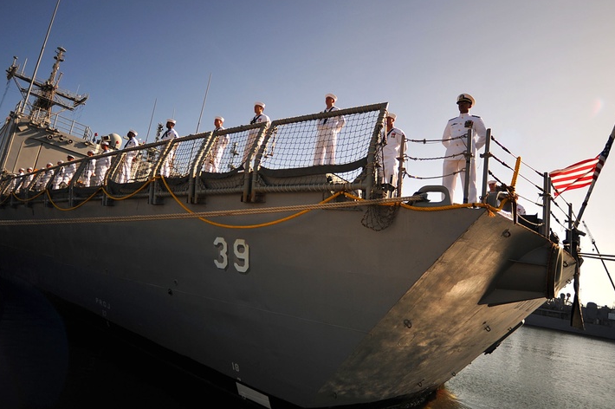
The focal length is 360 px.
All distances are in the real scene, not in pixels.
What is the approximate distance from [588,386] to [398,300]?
16.2 m

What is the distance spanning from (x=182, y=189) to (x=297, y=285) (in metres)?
2.84

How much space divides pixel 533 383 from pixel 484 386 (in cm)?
344

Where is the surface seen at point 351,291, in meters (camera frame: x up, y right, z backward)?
(-1.02, 0.52, -4.12)

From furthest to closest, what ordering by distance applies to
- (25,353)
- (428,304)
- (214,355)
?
(25,353) → (214,355) → (428,304)

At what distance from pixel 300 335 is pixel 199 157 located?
3376 millimetres

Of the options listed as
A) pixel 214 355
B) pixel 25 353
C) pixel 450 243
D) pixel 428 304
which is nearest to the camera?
pixel 450 243

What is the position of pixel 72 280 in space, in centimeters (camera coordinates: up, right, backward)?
(-193, -588, -929)

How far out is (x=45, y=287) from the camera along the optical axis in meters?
11.1

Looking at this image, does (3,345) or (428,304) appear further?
(3,345)

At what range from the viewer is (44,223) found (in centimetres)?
983

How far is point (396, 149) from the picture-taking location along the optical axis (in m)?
4.70

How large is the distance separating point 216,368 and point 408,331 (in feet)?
11.0

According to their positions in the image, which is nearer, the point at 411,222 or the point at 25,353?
the point at 411,222

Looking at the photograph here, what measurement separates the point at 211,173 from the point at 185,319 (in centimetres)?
250

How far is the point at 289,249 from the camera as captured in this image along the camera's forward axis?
15.0 feet

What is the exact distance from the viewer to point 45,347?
8379 millimetres

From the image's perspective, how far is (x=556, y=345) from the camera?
2977 cm

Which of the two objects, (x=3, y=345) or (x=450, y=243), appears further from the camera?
(x=3, y=345)

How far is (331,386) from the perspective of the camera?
4658 millimetres

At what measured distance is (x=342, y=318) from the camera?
4199 mm

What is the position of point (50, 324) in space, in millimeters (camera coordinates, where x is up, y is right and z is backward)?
(-3444, -7275, -10473)

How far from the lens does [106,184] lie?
7.63 meters
